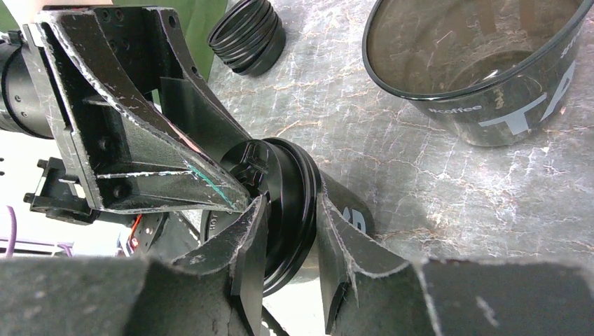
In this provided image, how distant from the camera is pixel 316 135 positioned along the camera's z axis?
0.960 feet

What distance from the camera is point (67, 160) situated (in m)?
0.162

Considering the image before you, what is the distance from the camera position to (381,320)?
0.047 metres

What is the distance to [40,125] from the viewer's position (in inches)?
6.76

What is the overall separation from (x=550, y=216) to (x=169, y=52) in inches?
9.25

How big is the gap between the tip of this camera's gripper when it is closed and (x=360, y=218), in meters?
0.072

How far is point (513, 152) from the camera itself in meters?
0.177

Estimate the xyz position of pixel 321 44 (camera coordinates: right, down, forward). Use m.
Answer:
(0.029, -0.136, 0.330)

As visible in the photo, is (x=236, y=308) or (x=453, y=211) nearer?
(x=236, y=308)

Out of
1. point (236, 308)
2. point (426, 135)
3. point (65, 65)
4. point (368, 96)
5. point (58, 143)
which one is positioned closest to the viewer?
point (236, 308)

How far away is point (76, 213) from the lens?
0.416 meters

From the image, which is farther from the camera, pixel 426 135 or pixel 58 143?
pixel 426 135

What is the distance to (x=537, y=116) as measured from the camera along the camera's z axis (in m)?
0.145

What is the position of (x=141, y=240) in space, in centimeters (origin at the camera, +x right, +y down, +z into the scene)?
(-23.9, 11.1, 46.9)

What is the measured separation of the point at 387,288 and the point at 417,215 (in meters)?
0.176

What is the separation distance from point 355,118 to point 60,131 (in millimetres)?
208

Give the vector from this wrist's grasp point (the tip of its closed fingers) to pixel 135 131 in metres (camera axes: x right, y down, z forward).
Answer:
(-0.082, -0.037, 0.009)

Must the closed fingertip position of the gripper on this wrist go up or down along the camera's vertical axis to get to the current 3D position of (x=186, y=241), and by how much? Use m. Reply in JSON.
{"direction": "down", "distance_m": 0.077}

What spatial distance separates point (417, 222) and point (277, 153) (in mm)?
112

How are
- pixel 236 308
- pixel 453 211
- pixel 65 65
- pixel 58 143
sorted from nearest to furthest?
pixel 236 308, pixel 65 65, pixel 58 143, pixel 453 211

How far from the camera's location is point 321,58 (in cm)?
32.4

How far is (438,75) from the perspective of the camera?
0.197m

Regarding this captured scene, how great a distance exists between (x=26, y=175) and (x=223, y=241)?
1.423 feet

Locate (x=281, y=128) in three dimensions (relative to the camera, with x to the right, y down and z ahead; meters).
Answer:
(-0.016, -0.045, 0.333)

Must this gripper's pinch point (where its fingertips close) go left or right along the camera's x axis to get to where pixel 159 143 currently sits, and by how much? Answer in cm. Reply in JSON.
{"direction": "left", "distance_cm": 7.0}

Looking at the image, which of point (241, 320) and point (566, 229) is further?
point (566, 229)

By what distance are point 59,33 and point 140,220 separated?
0.426 metres
